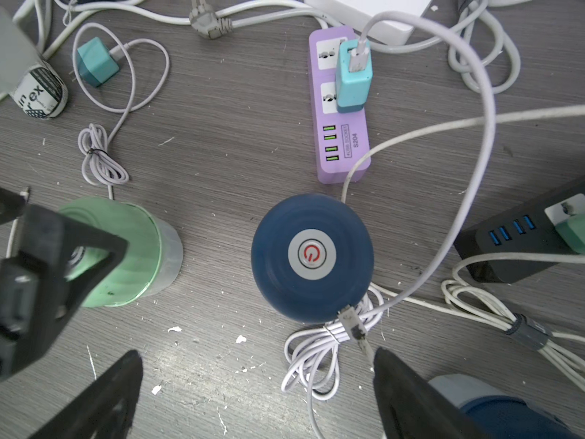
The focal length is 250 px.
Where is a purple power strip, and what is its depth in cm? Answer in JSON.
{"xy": [341, 132], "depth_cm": 25.0}
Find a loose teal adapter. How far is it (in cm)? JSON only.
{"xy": [96, 66], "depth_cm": 31.6}
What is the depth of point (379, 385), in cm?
9.2
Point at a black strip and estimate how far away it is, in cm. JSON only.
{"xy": [539, 235], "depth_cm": 20.8}
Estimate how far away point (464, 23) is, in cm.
24.7
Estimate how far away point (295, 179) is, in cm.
28.1
